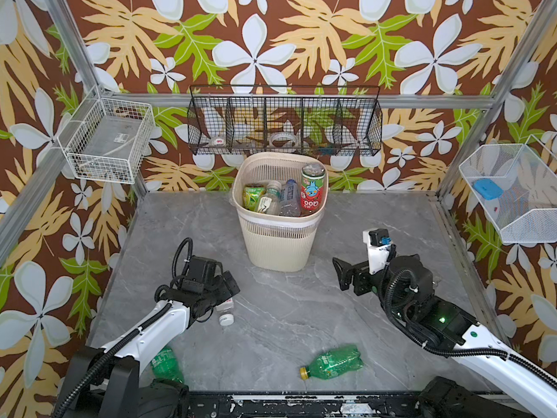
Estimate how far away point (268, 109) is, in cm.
95.2
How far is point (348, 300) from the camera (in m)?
0.950
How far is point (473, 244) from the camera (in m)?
1.075
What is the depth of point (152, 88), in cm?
93.0
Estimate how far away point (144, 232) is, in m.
1.110
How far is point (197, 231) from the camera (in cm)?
111.5
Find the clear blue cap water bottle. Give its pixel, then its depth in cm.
(289, 203), 84.7 cm
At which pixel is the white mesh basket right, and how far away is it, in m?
(526, 195), 0.834 m
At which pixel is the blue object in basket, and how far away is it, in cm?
(486, 188), 87.4 cm
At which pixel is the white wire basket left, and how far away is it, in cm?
(107, 138), 87.0 cm
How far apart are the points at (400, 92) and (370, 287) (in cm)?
62.7
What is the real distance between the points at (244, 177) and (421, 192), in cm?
76.9
